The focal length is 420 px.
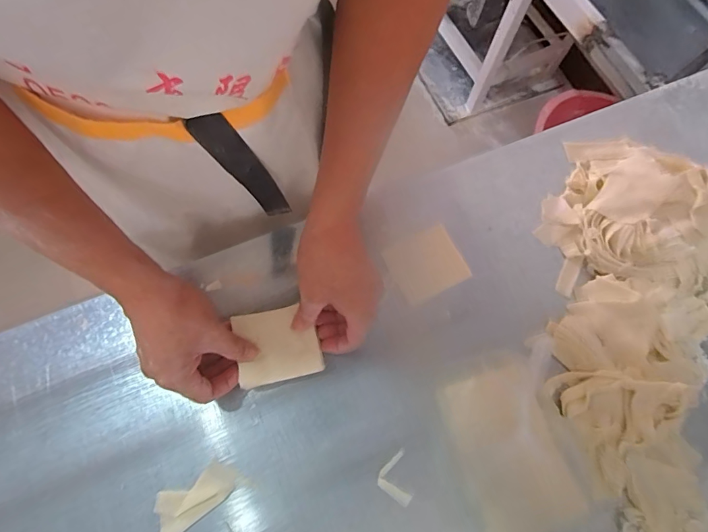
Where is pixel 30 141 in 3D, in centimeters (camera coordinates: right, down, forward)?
(-25.7, -9.9, 33.3)

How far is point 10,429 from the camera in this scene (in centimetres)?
45.4

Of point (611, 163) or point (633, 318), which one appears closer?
point (633, 318)

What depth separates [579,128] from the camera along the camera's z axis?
0.604 metres

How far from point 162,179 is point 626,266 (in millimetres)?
523

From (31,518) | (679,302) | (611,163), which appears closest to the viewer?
(31,518)

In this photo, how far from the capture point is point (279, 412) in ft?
1.506

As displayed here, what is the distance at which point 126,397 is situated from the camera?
0.464 m

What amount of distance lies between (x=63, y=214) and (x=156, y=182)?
116 mm

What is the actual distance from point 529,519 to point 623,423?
163 millimetres

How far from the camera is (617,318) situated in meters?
0.477

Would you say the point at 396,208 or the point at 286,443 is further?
the point at 396,208

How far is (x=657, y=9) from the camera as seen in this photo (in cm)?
108.3

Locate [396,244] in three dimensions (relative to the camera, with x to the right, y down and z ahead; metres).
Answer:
(0.053, -0.026, 0.522)

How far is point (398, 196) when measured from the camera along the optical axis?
1.770 feet

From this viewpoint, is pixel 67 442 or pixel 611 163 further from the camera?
pixel 611 163

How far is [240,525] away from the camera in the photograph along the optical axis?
419 mm

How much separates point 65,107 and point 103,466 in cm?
35.8

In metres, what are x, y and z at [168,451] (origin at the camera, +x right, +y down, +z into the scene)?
(-0.196, 0.196, 0.445)

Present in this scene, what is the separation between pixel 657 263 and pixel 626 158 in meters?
0.163

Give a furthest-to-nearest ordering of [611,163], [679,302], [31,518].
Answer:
[611,163]
[679,302]
[31,518]

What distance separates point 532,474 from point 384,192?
0.346 m

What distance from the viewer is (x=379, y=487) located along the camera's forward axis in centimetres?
43.8
